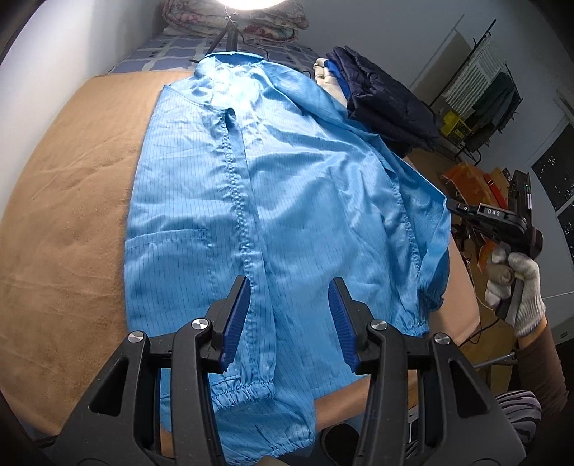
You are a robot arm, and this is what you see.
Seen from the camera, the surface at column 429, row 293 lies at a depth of 11 in.
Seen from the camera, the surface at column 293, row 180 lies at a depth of 13 in.
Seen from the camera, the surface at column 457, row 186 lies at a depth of 55 in.
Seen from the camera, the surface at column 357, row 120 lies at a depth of 17 in.
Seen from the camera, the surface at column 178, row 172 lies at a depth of 10 in.
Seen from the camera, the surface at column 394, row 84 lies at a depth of 18 in.
